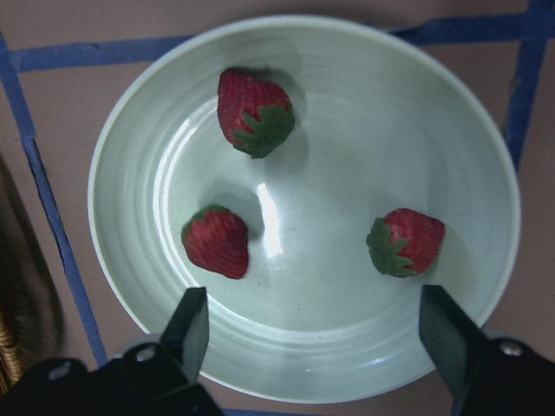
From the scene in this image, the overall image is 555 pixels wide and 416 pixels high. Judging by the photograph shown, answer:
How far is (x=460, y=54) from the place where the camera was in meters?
0.181

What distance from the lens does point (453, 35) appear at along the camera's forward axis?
0.178 m

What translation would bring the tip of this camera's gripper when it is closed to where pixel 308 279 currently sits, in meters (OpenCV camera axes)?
(0.002, 0.003, 0.072)

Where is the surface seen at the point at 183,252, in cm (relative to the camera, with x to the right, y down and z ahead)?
(-5.9, 2.7, 23.4)

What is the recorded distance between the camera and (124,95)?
18.4 centimetres

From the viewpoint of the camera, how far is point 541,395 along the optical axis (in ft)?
0.301

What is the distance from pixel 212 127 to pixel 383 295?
129 mm

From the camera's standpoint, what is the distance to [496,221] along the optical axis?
0.180m

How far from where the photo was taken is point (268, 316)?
0.245 m

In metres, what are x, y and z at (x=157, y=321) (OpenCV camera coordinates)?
(-0.075, 0.067, 0.237)

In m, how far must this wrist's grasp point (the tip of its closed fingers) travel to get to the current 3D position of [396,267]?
0.053

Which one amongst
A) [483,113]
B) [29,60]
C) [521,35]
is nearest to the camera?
[483,113]

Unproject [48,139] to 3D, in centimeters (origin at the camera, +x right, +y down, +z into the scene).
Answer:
(-13.1, -3.7, 22.4)

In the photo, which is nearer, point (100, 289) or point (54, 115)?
point (54, 115)

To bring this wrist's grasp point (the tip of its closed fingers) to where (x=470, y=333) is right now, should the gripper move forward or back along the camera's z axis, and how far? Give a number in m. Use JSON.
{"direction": "back", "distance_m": 0.045}

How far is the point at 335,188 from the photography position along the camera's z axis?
0.207 m

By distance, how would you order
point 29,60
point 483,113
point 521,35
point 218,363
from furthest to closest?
1. point 218,363
2. point 29,60
3. point 521,35
4. point 483,113

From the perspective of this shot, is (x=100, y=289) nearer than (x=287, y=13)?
No

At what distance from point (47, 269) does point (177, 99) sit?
0.506 feet

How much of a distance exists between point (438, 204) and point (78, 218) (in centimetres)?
20.4

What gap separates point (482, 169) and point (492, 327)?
11.2cm

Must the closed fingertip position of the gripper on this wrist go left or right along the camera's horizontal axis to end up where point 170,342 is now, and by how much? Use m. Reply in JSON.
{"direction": "left", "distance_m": 0.043}

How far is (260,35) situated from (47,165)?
0.147m

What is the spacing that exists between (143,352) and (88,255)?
173 mm

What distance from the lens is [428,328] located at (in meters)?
0.139

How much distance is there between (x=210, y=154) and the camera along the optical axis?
209 mm
